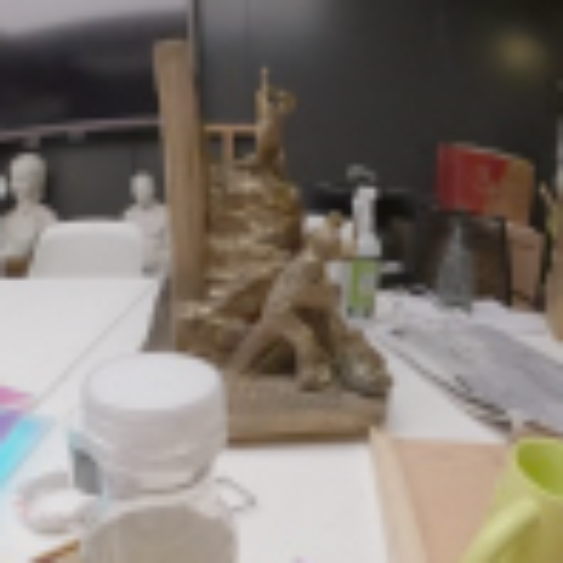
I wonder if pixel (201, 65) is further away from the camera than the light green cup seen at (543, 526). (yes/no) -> yes
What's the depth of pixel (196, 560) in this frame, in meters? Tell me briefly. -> The depth is 0.13 metres.
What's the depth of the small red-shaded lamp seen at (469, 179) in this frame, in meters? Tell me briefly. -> I'd estimate 2.08 metres.
